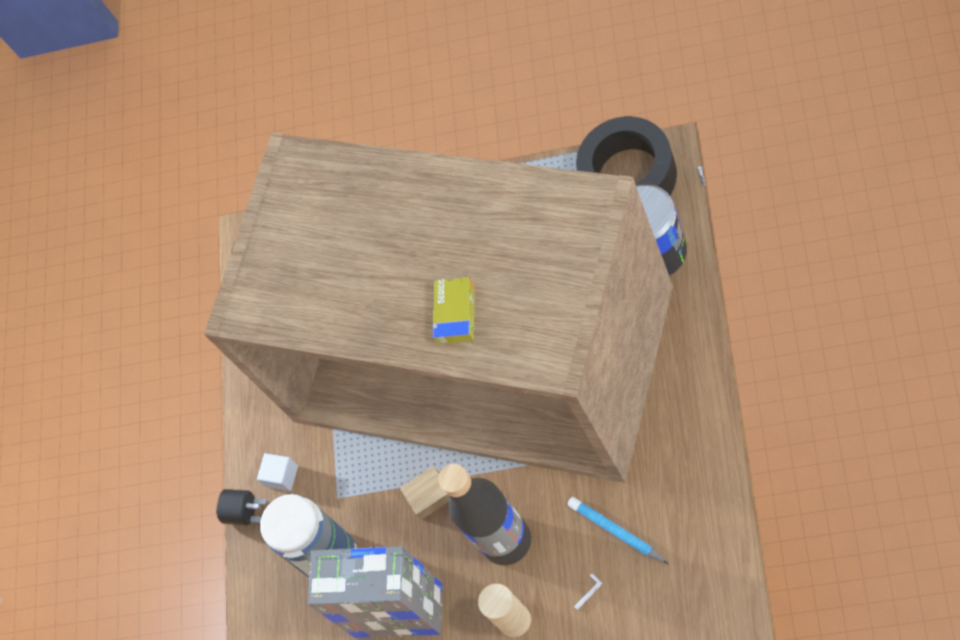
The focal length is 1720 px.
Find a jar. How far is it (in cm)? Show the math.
Position in the image: (301, 531)
Opposite edges: (284, 559), (324, 512)
Size in the image = √((324 - 284)² + (559 - 512)²) = 62 px
Actual size ≈ 6.7 cm
Depth = focal length × actual size / size in the image = 1720 × 6.7 / 62 = 185.9 cm
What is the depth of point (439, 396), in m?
2.026
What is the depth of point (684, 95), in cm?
300.8
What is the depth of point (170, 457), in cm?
298.3
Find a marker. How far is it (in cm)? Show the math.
Position in the image: (614, 529)
Opposite edges: (569, 500), (668, 563)
Size in the image = √((668 - 569)² + (563 - 500)²) = 117 px
Actual size ≈ 13.3 cm
Depth = focal length × actual size / size in the image = 1720 × 13.3 / 117 = 195.5 cm
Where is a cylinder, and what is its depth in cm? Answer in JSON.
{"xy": [504, 610], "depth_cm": 182.6}
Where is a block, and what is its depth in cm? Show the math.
Position in the image: (425, 493)
Opposite edges: (416, 477), (437, 508)
Size in the image = √((437 - 416)² + (508 - 477)²) = 37 px
Actual size ≈ 4.5 cm
Depth = focal length × actual size / size in the image = 1720 × 4.5 / 37 = 209.2 cm
